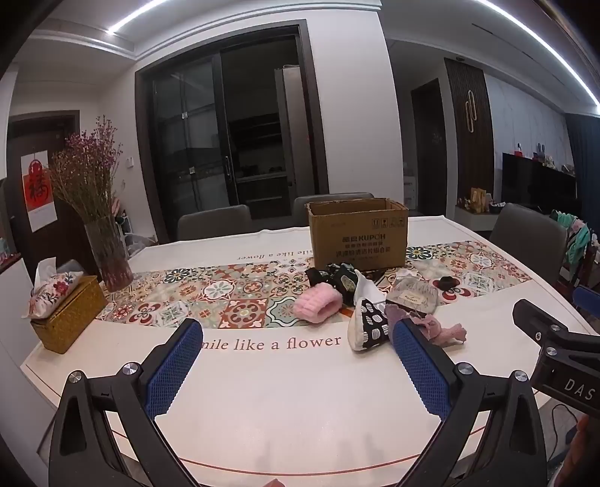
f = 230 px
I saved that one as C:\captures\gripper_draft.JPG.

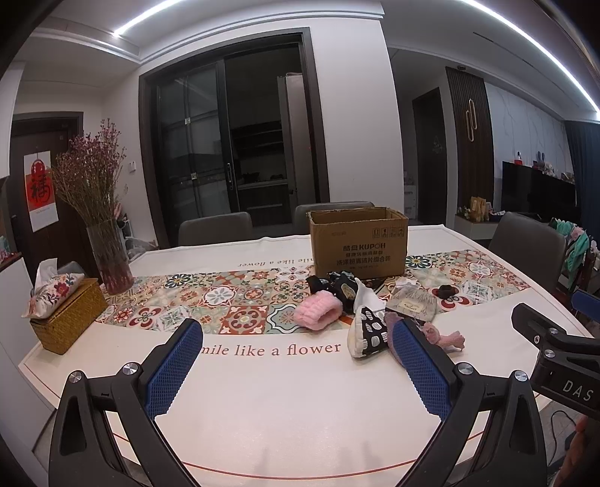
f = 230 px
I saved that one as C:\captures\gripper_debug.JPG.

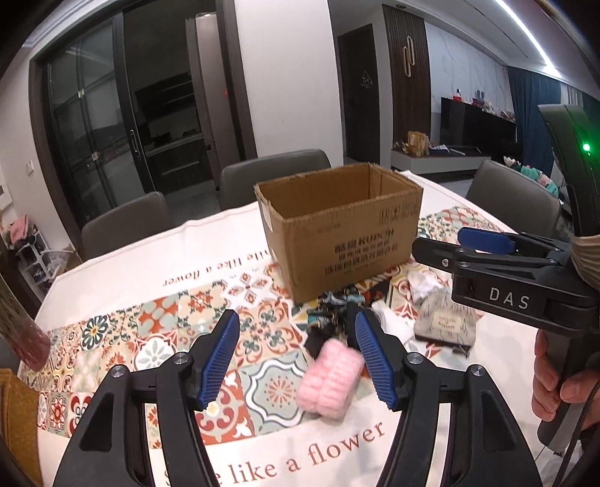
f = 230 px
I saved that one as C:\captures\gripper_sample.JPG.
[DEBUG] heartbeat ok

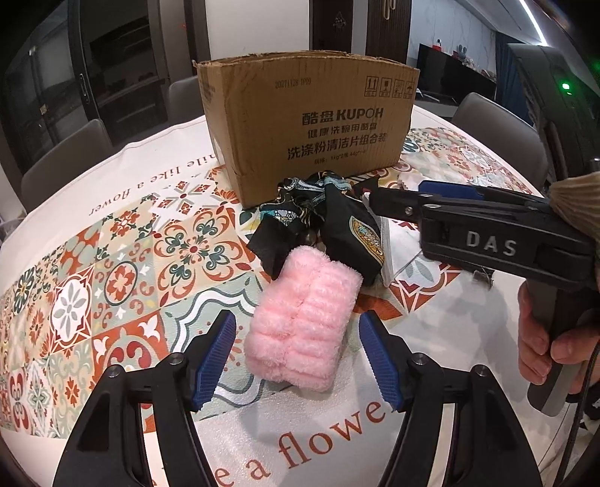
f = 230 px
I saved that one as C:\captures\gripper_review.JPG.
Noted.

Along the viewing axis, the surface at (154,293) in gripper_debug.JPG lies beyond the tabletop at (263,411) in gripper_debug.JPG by 13 inches.
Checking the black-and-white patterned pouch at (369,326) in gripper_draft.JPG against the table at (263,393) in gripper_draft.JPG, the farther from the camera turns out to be the black-and-white patterned pouch.
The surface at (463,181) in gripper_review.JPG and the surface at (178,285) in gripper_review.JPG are 16 inches apart.
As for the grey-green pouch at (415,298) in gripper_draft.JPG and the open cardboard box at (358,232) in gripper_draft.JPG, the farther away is the open cardboard box.
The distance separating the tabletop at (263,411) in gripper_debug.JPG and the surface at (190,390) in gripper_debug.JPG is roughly 5 inches.
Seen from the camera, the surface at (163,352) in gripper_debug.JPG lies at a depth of 3 inches.
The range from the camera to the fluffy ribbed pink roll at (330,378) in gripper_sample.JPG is 8 inches.
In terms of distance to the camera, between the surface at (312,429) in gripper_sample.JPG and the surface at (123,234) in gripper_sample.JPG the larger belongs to the surface at (123,234) in gripper_sample.JPG.
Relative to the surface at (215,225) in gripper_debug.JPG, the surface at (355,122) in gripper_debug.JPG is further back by 18 inches.
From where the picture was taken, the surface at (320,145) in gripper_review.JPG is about 8 inches away.
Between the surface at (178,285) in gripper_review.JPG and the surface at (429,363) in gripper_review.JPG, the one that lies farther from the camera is the surface at (178,285) in gripper_review.JPG.
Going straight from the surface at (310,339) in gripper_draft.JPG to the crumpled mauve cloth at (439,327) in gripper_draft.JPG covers 8 inches.
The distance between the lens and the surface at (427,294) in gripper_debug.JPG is 16 inches.
